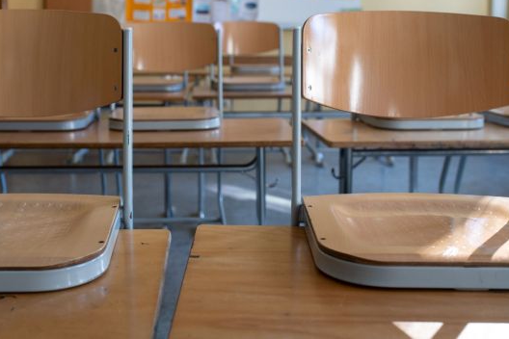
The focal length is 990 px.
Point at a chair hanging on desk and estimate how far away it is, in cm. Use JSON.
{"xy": [171, 60], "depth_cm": 337.6}
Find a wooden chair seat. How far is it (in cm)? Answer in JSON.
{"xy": [428, 122], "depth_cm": 260.4}
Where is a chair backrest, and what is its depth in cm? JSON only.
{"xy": [12, 62], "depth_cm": 202.2}
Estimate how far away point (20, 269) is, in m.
1.609
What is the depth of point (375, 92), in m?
2.015
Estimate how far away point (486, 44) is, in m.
1.993
